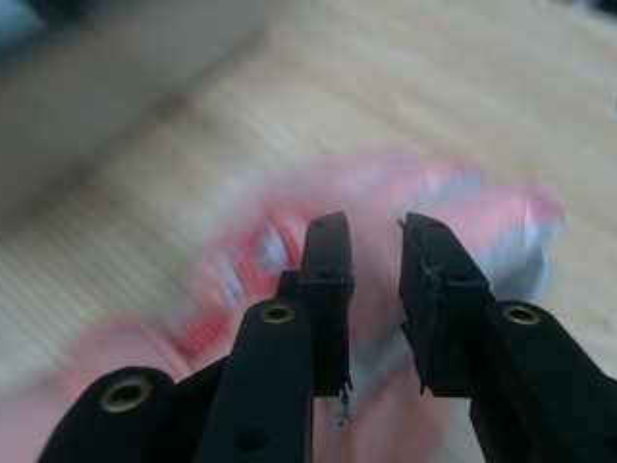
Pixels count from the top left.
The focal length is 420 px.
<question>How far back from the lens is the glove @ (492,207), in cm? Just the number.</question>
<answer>10.9</answer>
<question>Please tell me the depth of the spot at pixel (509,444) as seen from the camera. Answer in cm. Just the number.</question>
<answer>6.1</answer>
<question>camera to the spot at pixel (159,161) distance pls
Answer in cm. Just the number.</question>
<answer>24.9</answer>
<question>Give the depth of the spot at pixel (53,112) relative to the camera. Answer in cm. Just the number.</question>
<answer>20.9</answer>
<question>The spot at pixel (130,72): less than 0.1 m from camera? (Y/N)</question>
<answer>N.</answer>
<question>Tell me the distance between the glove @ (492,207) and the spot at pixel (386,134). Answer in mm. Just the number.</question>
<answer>158</answer>
